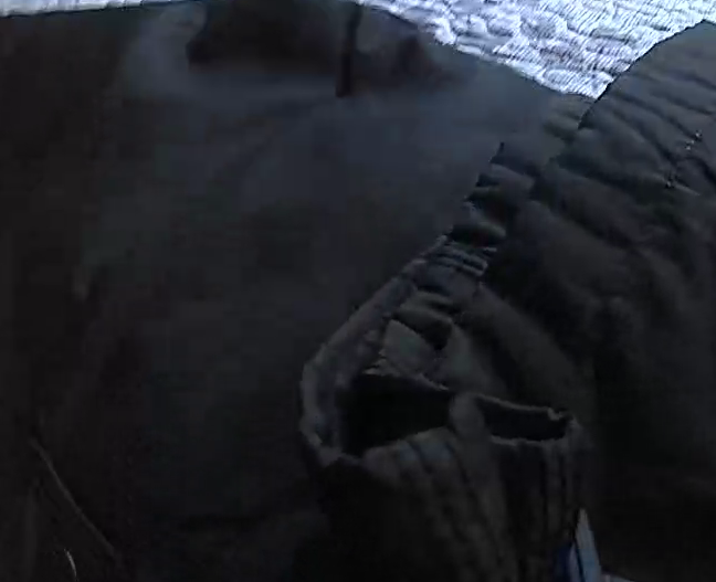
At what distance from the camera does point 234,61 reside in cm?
25.8

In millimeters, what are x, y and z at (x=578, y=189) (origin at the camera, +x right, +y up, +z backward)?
(48, 23, -143)

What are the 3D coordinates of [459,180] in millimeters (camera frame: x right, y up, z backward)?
(28, 31, -189)

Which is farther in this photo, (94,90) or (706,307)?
(94,90)

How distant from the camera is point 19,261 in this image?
0.200 m

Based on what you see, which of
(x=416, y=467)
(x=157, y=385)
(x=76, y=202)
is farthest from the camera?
(x=76, y=202)

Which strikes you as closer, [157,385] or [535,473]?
[535,473]

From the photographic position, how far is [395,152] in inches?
7.97

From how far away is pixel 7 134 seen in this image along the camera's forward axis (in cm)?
24.4

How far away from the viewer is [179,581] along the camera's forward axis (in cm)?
13.9

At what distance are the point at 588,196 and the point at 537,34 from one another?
21.7 centimetres

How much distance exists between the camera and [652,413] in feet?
0.400

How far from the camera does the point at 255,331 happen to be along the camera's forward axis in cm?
16.8

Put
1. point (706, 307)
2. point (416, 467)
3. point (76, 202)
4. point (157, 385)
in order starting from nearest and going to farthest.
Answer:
1. point (416, 467)
2. point (706, 307)
3. point (157, 385)
4. point (76, 202)

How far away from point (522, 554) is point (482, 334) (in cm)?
6.0

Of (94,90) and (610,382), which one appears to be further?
(94,90)

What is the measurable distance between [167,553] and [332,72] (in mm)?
175

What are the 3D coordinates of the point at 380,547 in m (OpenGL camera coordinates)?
(0.002, -0.029, -0.074)

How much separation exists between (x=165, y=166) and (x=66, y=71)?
0.311 ft

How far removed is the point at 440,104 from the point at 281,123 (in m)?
0.053

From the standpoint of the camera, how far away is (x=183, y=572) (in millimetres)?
140

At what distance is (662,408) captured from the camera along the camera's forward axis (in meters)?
0.122

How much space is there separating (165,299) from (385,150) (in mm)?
78
